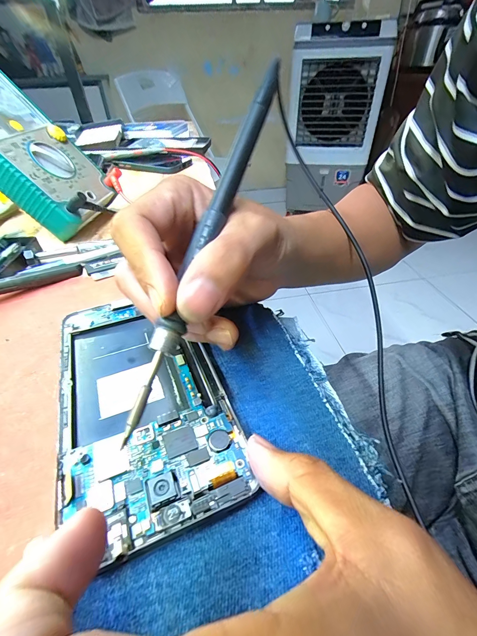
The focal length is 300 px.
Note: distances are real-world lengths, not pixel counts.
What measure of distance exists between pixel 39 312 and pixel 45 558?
193 millimetres

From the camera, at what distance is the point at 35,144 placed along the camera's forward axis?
30.6cm

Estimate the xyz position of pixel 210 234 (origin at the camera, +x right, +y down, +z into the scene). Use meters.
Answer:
(-0.013, -0.039, 0.141)

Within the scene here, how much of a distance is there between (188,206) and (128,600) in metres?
0.159

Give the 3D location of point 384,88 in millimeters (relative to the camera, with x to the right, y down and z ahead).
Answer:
(796, -1249, 1640)

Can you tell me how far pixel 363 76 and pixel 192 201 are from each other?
2008 millimetres

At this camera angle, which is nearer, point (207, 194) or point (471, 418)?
point (207, 194)

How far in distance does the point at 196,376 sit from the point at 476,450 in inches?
10.33

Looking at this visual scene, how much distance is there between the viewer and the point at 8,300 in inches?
9.07

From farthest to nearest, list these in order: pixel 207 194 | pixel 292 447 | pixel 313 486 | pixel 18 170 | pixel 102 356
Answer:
1. pixel 18 170
2. pixel 102 356
3. pixel 207 194
4. pixel 292 447
5. pixel 313 486

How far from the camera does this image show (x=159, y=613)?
97 millimetres

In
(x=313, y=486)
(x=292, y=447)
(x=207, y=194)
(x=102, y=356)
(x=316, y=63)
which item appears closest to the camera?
(x=313, y=486)

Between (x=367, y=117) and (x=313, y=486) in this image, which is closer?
(x=313, y=486)

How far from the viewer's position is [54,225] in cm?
30.5

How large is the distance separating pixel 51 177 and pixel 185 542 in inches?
13.36

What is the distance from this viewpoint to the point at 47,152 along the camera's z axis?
313 millimetres

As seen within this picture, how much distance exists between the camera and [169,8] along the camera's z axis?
2068mm

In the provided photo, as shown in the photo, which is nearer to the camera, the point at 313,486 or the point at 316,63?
the point at 313,486

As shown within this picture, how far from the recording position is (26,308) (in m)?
0.225

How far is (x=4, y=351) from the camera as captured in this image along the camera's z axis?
19.1 centimetres

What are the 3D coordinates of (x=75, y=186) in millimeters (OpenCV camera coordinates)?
(-173, -140, 321)

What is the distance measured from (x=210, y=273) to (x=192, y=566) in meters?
0.106

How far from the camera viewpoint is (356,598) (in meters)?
0.065
